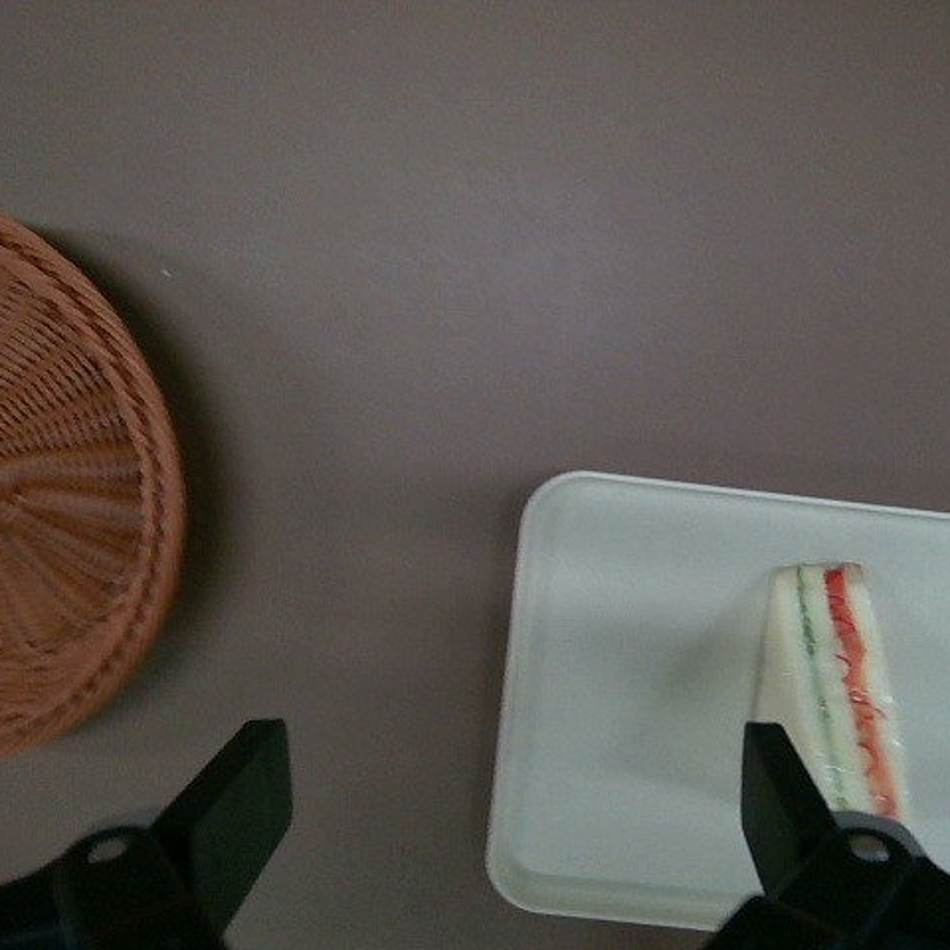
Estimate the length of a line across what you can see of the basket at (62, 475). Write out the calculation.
True size ~ 23.2 cm
Edge pixels: (62, 258), (62, 731)
Size in pixels = 731 - 258 = 473 px
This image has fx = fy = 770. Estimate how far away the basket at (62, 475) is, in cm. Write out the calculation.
Depth = focal length * true size / size in pixels = 770 * 23.2 / 473 = 37.8 cm
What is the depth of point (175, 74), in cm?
39.3
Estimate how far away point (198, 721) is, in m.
0.44
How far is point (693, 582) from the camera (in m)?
0.43
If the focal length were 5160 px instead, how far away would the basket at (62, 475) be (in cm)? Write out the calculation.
Depth = focal length * true size / size in pixels = 5160 * 23.2 / 473 = 253.1 cm
